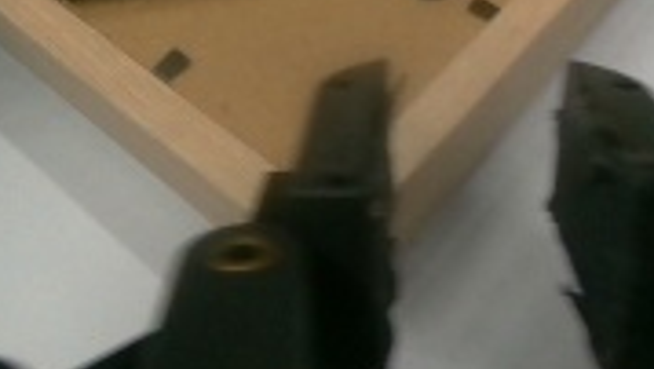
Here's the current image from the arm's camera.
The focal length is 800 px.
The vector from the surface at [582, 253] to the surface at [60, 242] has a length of 110 mm.
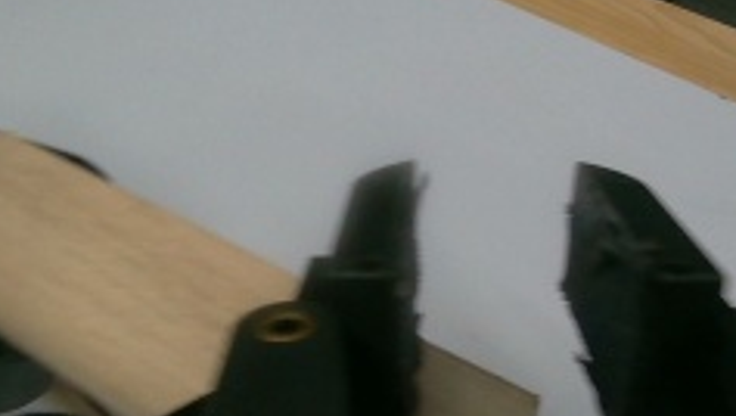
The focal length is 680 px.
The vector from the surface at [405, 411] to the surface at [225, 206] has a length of 227 mm.
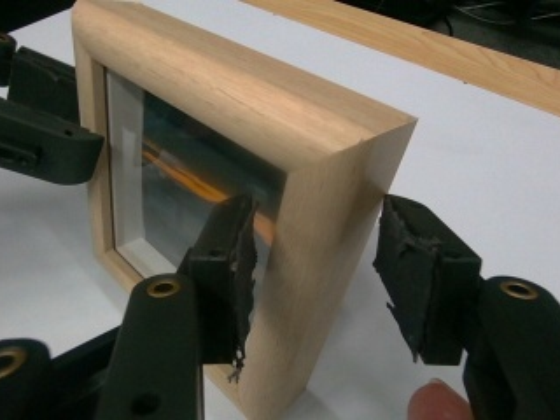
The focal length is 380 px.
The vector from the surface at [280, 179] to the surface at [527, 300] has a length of 55 mm.
